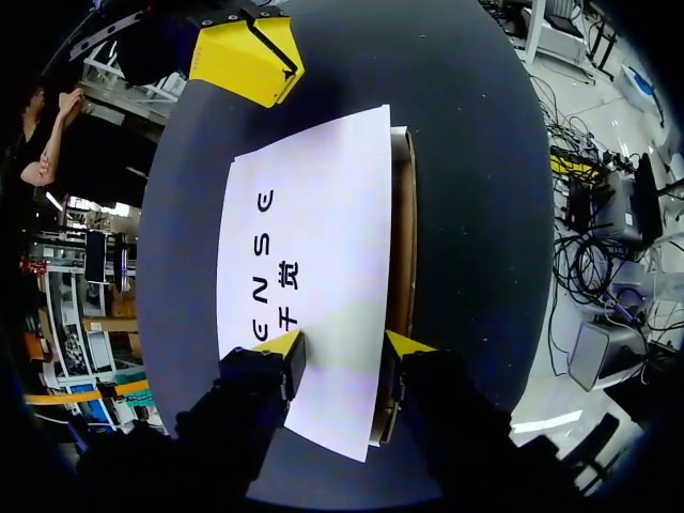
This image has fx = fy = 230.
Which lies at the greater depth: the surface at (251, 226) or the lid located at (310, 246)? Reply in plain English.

the surface at (251, 226)

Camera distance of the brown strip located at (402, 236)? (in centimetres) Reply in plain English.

13.9cm, roughly.

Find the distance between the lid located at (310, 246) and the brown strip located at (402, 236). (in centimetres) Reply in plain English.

Best guess: 6.2cm.

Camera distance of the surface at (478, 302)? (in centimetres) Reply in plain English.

Estimated at 12.5cm.

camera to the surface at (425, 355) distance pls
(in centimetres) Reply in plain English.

That's 7.7cm.

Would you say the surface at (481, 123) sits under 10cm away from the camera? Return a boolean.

false

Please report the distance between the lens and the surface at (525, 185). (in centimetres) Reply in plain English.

The surface at (525, 185) sits about 11.5cm away.

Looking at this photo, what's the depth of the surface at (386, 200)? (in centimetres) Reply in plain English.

9.0cm from the camera.

